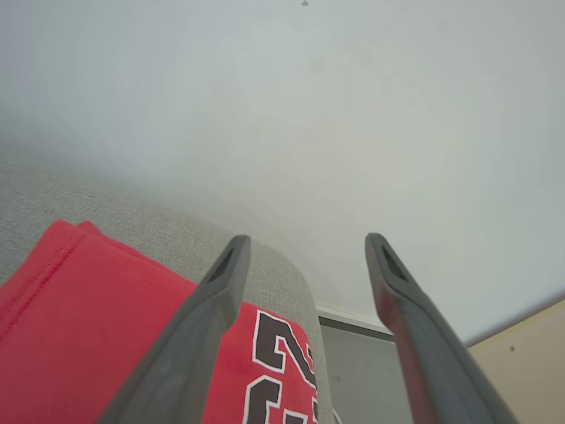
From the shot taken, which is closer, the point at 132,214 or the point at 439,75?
the point at 132,214

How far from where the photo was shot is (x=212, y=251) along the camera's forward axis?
301mm

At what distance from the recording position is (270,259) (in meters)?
0.351

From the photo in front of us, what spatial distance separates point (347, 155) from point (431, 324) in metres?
0.381

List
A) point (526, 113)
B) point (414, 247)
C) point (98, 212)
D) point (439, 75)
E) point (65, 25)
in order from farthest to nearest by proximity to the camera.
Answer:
point (414, 247)
point (526, 113)
point (439, 75)
point (65, 25)
point (98, 212)

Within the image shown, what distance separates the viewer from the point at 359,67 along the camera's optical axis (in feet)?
1.119

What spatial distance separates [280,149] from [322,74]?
11.5 cm

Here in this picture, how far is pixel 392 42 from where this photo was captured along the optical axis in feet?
1.059

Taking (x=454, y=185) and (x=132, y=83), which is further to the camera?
(x=454, y=185)

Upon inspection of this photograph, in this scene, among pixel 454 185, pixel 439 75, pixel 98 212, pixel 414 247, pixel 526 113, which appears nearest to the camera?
pixel 98 212

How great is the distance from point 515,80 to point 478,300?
547mm

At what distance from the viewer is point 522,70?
34.8 cm

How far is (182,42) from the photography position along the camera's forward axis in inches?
12.47

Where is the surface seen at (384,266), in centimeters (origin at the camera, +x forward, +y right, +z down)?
(8.7, 3.2, 1.7)

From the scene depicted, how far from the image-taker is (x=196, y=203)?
0.470 metres

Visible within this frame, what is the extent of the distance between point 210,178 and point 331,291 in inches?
15.57

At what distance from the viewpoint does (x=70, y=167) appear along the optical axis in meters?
0.414

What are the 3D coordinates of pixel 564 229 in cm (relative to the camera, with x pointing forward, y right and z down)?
(52.4, 58.5, 3.8)

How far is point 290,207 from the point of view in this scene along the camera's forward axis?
49.0 cm

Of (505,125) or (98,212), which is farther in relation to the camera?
(505,125)

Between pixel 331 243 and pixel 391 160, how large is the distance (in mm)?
204

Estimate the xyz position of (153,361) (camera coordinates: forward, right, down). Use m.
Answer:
(0.064, -0.027, 0.032)

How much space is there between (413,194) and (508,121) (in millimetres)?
182
